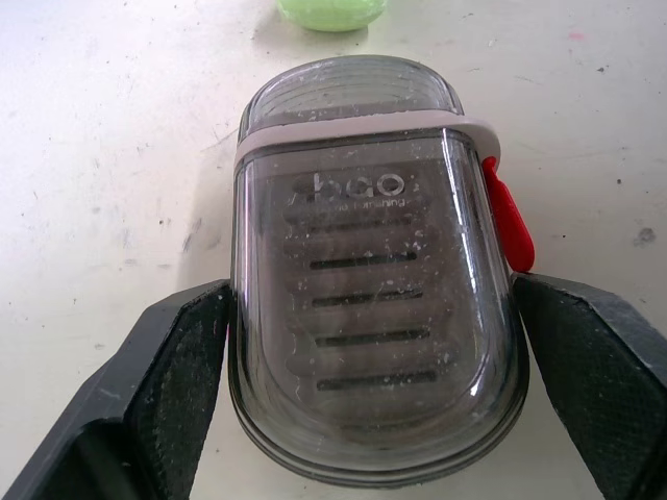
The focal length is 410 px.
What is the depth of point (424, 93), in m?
0.114
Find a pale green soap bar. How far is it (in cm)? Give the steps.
Pixel: (325, 21)
Endpoints: (285, 15), (379, 15)
Span in the image = 379 - 285 = 94 px
Real span ≈ 4.3 cm
Distance = focal length * real span / span in the image = 410 * 4.3 / 94 = 18.8 cm
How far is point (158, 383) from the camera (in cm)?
6.3
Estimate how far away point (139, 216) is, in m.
0.146
